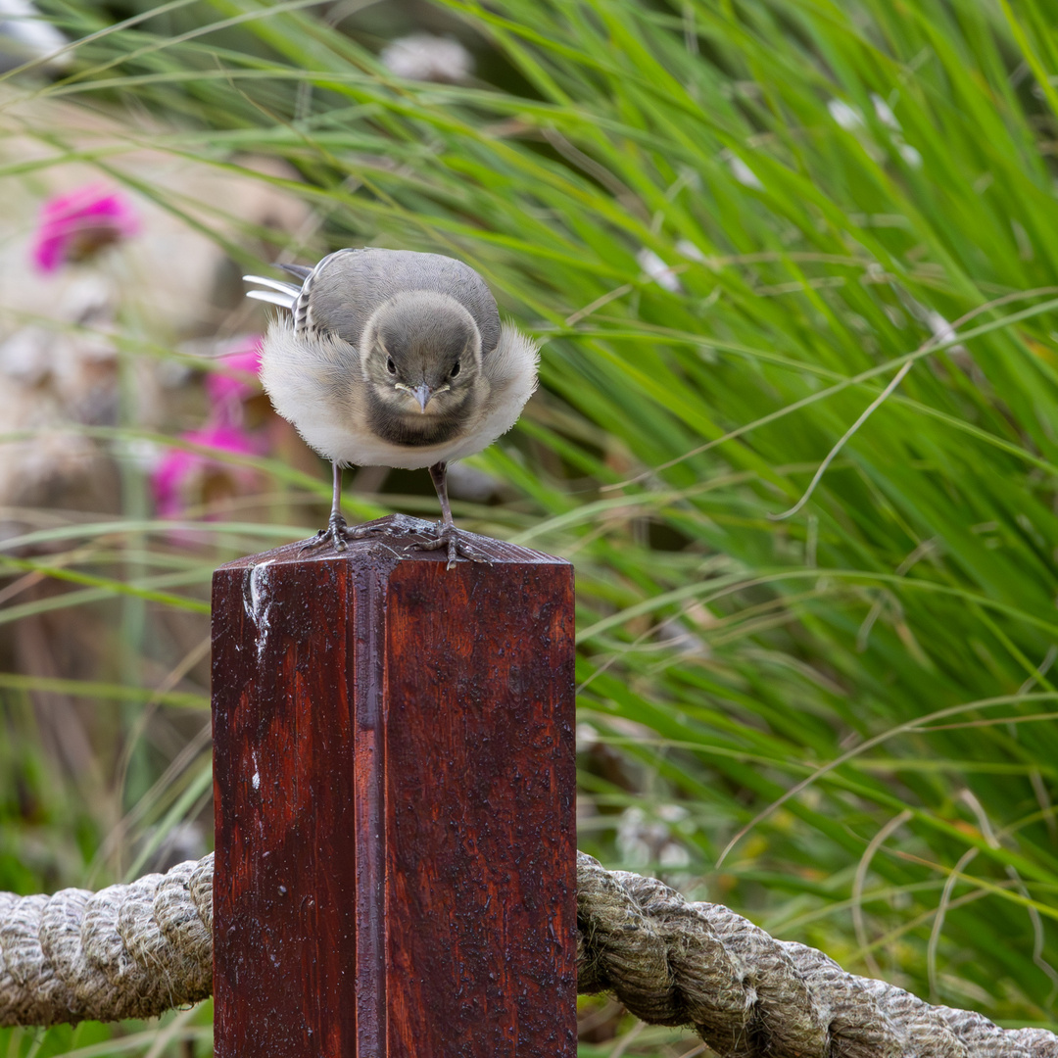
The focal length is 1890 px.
Check whether the width of the bird is under 0.13 m. Answer yes or no.
Answer:
Yes
please estimate depth for the bird
Answer:
Approximately 0.420 m
